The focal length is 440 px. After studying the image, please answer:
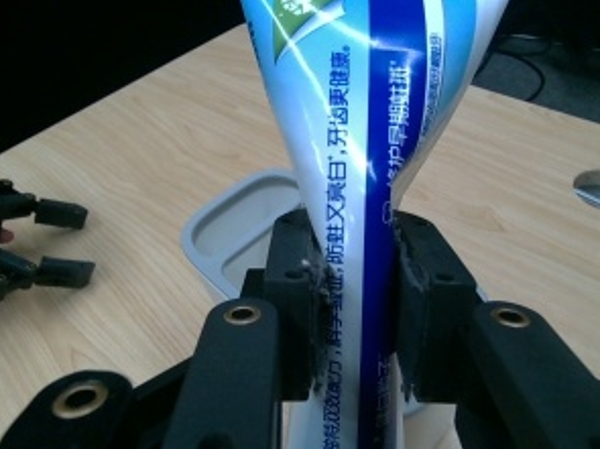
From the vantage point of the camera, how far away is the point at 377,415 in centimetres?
9.2

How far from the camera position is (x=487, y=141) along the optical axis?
0.411 m

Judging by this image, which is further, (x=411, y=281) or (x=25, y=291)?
(x=25, y=291)

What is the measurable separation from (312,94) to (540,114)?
42.1cm

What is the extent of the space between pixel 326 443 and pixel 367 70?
0.248ft

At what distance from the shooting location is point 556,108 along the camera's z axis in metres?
1.431

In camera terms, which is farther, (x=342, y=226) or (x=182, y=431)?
(x=342, y=226)

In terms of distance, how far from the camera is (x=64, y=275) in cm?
33.7

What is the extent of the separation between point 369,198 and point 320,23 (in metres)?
0.033

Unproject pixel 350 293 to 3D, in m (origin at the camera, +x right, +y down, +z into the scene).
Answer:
(0.010, 0.014, 0.088)

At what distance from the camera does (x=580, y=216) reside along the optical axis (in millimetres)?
337

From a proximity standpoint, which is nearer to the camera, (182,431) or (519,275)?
(182,431)

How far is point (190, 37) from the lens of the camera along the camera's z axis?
87.4 centimetres

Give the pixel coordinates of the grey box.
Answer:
[241,226]

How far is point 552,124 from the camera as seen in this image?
41.3 centimetres

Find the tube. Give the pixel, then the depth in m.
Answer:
[363,171], 0.084 m

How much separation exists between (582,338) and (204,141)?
1.254ft

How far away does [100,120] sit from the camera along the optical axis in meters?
0.534

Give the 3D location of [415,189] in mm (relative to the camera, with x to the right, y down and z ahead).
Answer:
(101, -30, 383)
